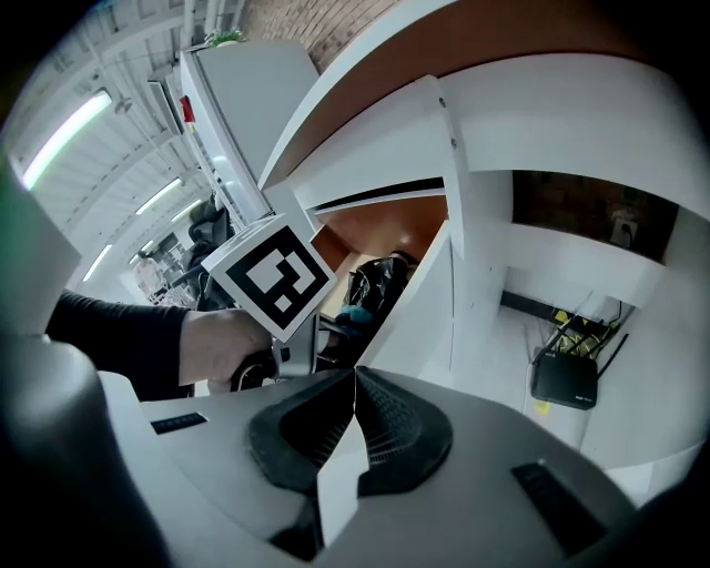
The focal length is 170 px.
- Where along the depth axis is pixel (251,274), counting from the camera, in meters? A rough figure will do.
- 0.09 m.
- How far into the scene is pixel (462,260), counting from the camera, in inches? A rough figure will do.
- 6 in.
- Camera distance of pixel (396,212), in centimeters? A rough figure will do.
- 19 cm.
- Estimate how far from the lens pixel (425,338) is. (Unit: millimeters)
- 169 mm.
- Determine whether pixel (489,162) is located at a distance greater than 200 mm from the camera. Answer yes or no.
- No.
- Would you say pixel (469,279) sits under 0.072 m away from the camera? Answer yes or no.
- No.
